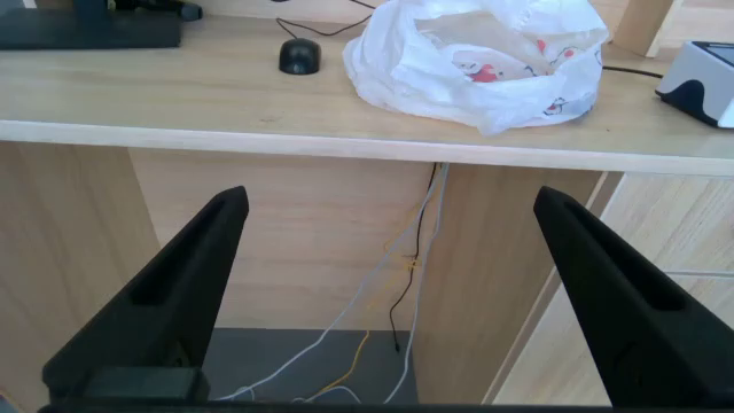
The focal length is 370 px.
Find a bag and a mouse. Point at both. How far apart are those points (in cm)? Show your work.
Bag: at (485, 63), depth ~ 43.6 cm
Mouse: at (299, 49), depth ~ 44.2 cm
Offset across the image ~ 22.0 cm
Depth offset = 44.2 - 43.6 = 0.6 cm
Total distance = sqrt(offset across the image**2 + depth offset**2) = sqrt(22.0**2 + 0.6**2) = 22.0 cm
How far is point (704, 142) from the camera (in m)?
0.359
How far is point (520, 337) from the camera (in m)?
0.509
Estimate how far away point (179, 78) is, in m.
0.411
